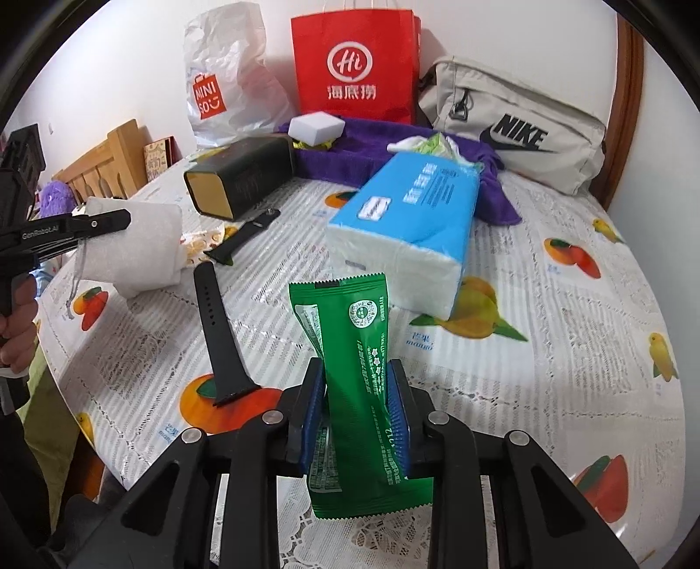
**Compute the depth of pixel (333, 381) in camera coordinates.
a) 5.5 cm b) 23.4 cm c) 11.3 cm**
c) 11.3 cm

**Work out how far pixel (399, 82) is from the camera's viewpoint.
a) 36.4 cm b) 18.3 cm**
a) 36.4 cm

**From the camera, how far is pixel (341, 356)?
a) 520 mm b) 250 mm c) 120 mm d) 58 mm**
c) 120 mm

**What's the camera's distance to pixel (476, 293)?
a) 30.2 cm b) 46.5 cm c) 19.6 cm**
c) 19.6 cm

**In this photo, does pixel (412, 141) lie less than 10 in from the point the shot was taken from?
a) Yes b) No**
b) No

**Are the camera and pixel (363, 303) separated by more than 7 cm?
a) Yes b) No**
a) Yes

